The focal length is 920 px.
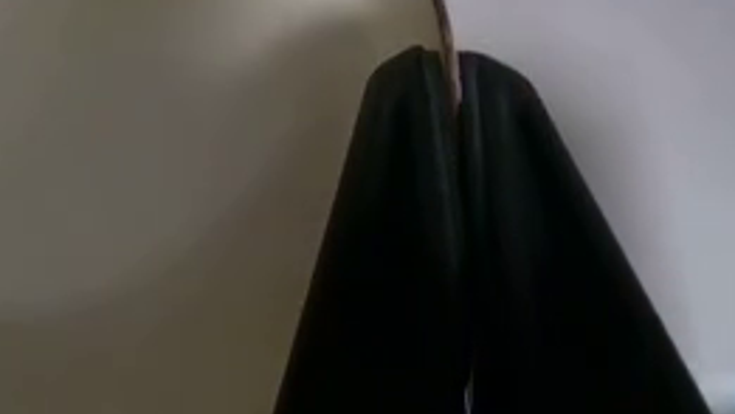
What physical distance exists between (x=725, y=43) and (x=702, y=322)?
48 mm

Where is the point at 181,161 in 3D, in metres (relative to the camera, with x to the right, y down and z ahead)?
(-0.033, -0.008, 0.164)

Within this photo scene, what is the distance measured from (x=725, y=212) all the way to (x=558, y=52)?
3.9 centimetres

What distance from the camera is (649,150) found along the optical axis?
16.0 cm

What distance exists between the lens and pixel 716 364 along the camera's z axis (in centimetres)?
15.9

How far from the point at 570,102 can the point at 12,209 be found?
0.102 meters

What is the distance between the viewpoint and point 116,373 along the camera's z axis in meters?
0.164

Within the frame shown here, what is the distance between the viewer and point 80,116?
0.548 ft

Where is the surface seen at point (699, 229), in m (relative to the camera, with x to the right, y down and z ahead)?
(0.057, 0.004, 0.159)

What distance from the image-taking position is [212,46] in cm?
16.2

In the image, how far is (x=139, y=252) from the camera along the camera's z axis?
0.165 metres

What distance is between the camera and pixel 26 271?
167 mm

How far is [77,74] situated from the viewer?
167mm

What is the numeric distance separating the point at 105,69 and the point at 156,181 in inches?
0.90

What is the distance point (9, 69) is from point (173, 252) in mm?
46

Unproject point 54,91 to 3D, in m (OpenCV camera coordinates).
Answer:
(-0.057, -0.021, 0.167)

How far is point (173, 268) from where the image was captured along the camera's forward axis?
164 millimetres
